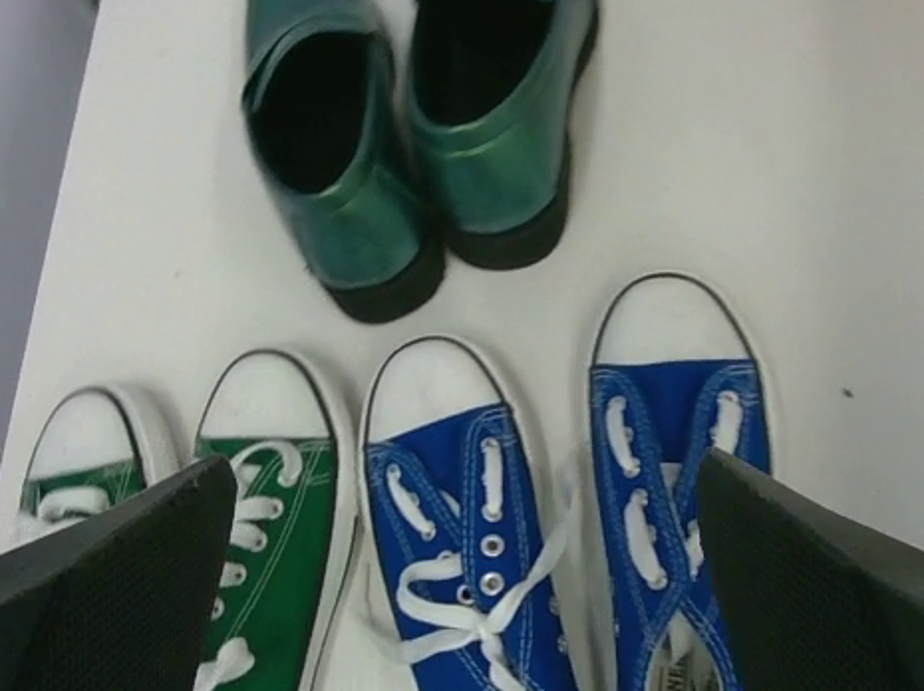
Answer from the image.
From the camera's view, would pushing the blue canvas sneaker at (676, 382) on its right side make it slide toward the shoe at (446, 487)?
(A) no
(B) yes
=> (B) yes
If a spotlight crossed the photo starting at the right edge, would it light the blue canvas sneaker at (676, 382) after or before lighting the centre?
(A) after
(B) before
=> (B) before
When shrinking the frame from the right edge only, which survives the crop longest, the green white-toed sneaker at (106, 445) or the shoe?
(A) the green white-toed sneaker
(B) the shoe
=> (A) the green white-toed sneaker
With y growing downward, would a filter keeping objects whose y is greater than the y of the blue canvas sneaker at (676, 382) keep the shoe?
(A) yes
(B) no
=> (A) yes
